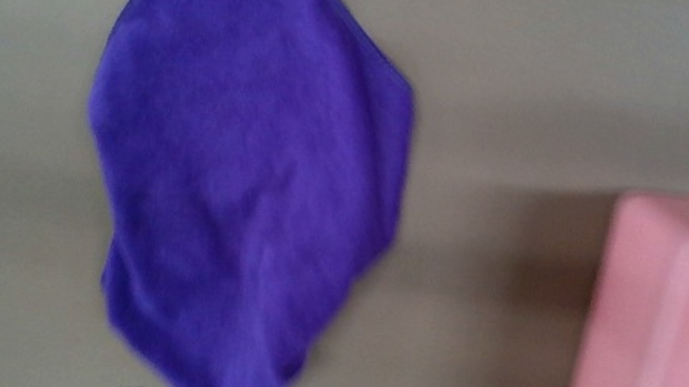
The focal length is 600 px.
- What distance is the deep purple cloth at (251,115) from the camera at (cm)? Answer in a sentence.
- In camera coordinates, the deep purple cloth at (251,115) has a depth of 35.3 cm.
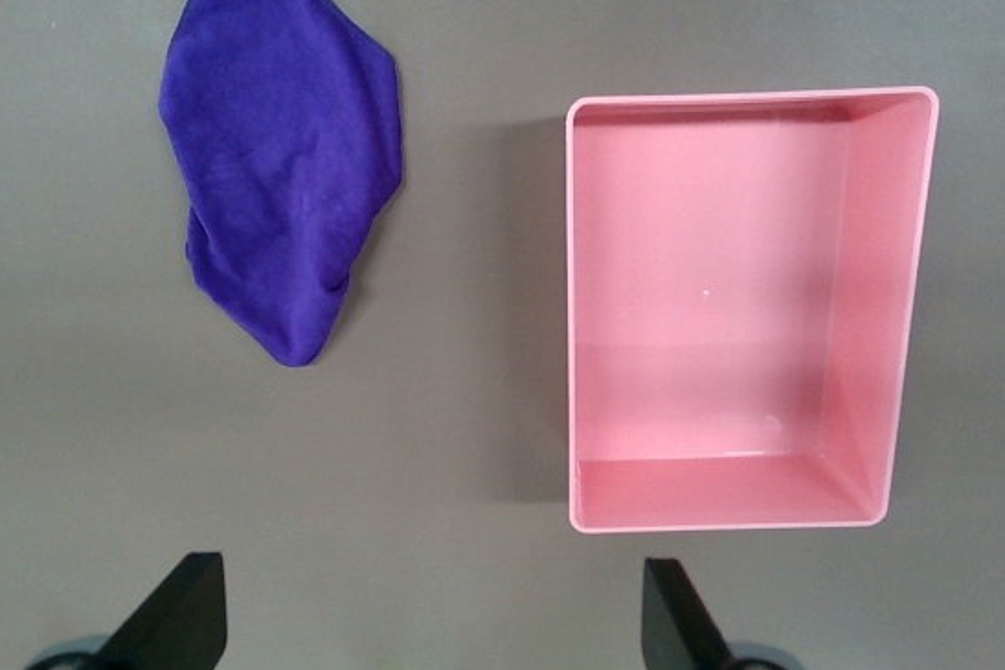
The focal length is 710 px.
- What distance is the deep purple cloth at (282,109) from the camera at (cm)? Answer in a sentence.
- In camera coordinates, the deep purple cloth at (282,109) has a depth of 56.1 cm.
